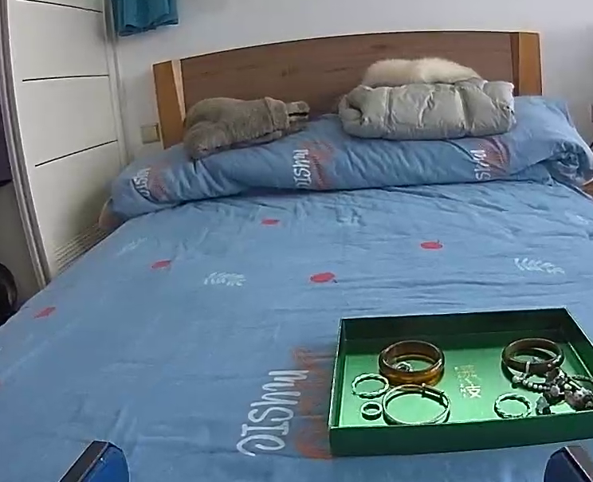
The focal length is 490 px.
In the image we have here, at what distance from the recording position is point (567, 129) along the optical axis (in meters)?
1.434

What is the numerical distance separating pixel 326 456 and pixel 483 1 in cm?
189.0

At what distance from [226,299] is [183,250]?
351 millimetres

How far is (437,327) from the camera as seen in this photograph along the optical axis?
1.943ft

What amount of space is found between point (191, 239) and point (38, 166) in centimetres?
73.2

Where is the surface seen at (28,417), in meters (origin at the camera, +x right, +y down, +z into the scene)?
(-0.352, 0.214, 0.537)

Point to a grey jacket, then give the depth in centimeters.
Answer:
(424, 109), 141.1 centimeters

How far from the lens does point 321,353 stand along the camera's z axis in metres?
0.598

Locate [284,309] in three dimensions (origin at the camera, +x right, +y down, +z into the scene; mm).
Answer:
(-18, 103, 733)

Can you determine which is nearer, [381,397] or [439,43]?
[381,397]

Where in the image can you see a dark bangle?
(534, 354)

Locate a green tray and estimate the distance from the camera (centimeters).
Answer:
(473,436), 39.1 centimeters

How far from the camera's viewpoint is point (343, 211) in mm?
1256

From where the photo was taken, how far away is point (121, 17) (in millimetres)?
1805

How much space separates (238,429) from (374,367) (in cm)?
17.4

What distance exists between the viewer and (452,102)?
1.411 metres

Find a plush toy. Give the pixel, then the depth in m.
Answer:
(238, 122), 1.522 m

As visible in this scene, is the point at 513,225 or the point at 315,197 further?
the point at 315,197

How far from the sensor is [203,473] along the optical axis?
1.369ft

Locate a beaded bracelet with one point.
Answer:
(568, 391)

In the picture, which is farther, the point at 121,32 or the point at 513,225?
the point at 121,32

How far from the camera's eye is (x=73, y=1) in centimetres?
165.3

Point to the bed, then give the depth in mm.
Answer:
(182, 316), 759 mm
